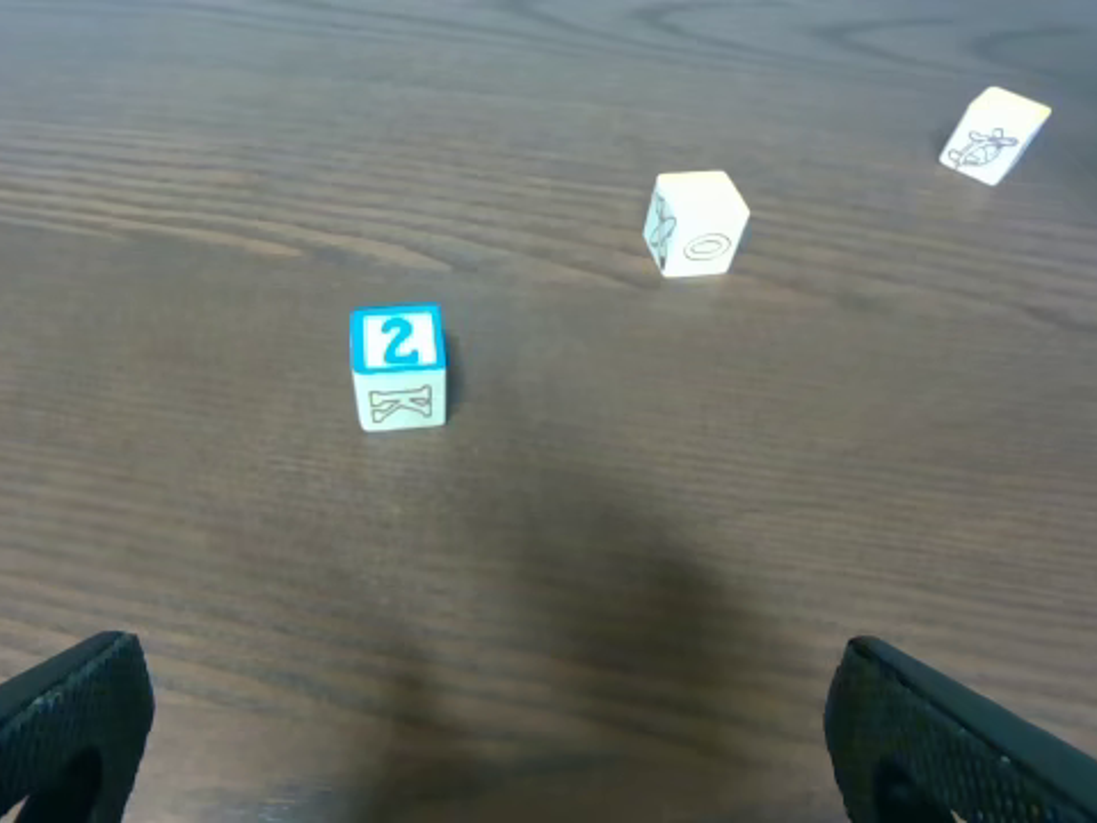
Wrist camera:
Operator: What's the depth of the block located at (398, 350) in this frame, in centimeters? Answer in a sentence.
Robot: Measured from the camera, the block located at (398, 350) is 23.7 cm away.
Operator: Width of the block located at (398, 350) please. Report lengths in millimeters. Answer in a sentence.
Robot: The width across the block located at (398, 350) works out to 29 mm.
